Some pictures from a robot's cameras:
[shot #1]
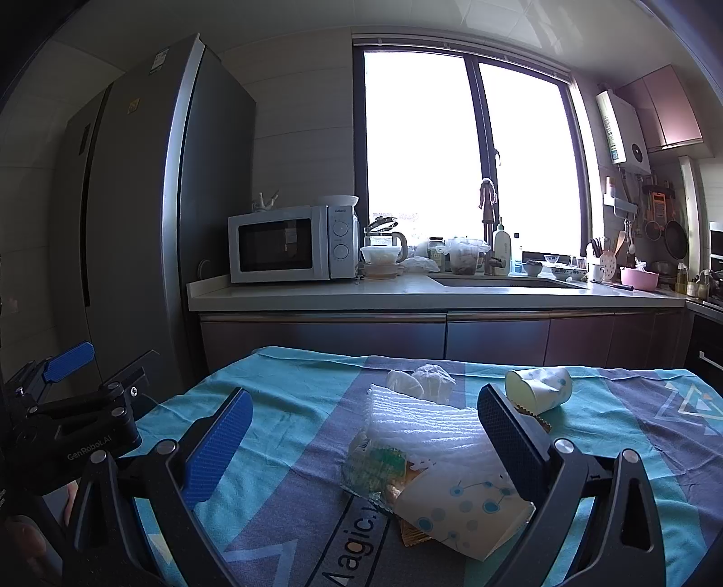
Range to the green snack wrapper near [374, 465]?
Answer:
approx. 20cm
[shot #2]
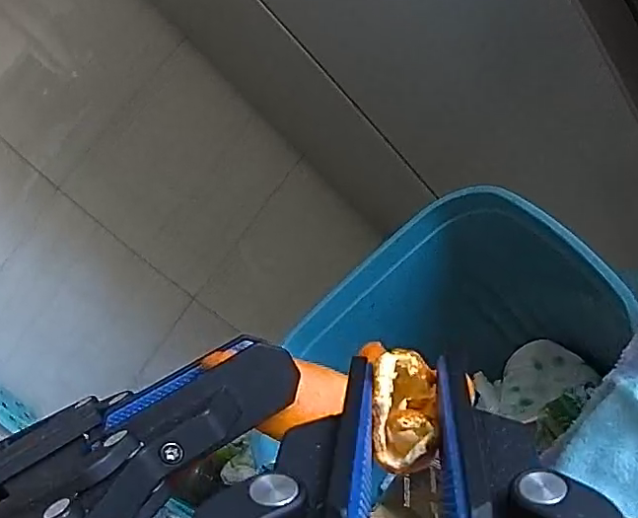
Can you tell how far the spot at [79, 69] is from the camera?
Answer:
approx. 111cm
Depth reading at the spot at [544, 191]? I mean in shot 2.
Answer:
approx. 76cm
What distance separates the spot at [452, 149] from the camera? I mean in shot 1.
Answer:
approx. 122cm
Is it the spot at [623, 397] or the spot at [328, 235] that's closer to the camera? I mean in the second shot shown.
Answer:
the spot at [623, 397]
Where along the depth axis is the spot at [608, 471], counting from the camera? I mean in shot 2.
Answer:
approx. 12cm
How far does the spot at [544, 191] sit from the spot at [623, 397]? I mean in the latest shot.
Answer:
approx. 69cm
